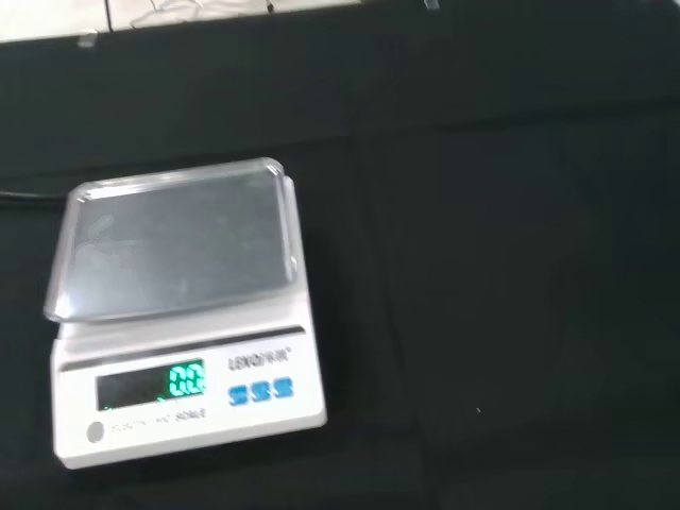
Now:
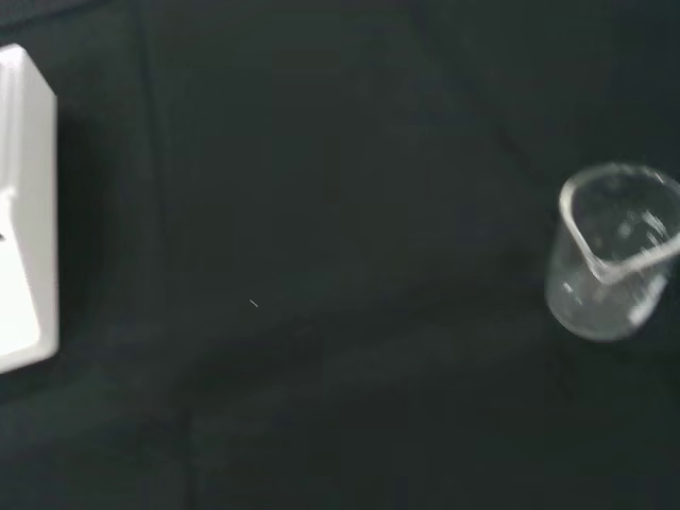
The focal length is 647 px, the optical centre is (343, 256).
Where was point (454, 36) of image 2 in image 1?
[625, 225]
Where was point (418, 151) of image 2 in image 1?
[605, 316]
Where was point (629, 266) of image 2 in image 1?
out of view
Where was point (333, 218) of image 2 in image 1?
[540, 360]
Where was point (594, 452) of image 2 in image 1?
out of view
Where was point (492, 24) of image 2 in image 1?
[656, 220]
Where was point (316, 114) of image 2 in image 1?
[516, 271]
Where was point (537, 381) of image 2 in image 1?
out of view
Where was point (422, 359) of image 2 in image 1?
[625, 488]
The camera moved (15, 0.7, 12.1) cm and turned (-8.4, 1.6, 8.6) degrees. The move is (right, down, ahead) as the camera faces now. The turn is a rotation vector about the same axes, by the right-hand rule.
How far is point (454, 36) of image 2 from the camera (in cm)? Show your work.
In image 1: (625, 225)
Lens distortion: small
Corrected for the turn = (625, 225) rotated by (8.4, -1.6, -8.6) degrees = (595, 88)
Parallax in x = 595 - 454 = 141 px
Pixels from centre = 595 - 343 = 252 px
Depth = (focal length * move right - pixels from centre * move ahead) / parallax = (647 * 15 - 252 * 12.1) / 141 = (9705 - 3049.2) / 141 = 6655.8 / 141 = 47.2 cm
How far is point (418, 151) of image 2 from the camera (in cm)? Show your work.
In image 1: (605, 316)
Lens distortion: small
Corrected for the turn = (605, 316) rotated by (8.4, -1.6, -8.6) degrees = (583, 183)
Parallax in x = 583 - 418 = 165 px
Pixels from centre = 583 - 343 = 240 px
Depth = (focal length * move right - pixels from centre * move ahead) / parallax = (647 * 15 - 240 * 12.1) / 165 = (9705 - 2904) / 165 = 6801 / 165 = 41.2 cm
